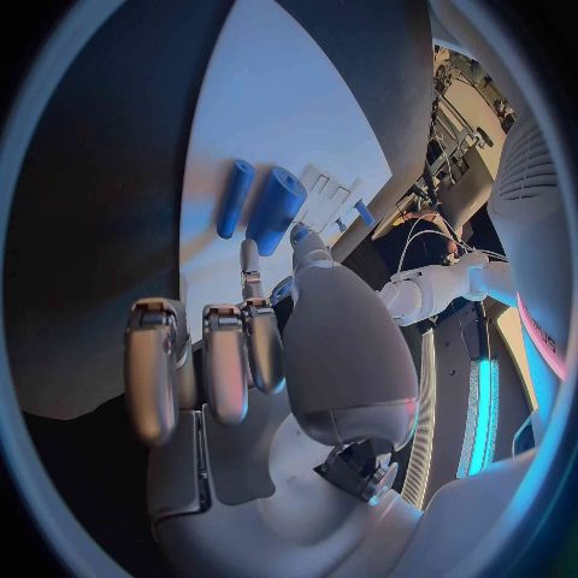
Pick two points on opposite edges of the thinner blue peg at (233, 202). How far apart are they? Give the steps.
Real size ≈ 4.8 cm
Edge pixels: (222, 236), (246, 163)
Size in pixels = √((246 − 222)² + (236 − 163)²) = 77 px
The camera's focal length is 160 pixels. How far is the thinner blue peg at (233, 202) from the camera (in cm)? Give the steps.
Depth = focal length × real size ÷ size in pixels = 160 × 4.8 ÷ 77 = 10.0 cm
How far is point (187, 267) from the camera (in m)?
0.138
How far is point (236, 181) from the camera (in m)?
0.091
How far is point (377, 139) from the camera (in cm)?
15.4
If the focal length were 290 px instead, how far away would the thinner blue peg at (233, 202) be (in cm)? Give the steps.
Depth = focal length × real size ÷ size in pixels = 290 × 4.8 ÷ 77 = 18.1 cm
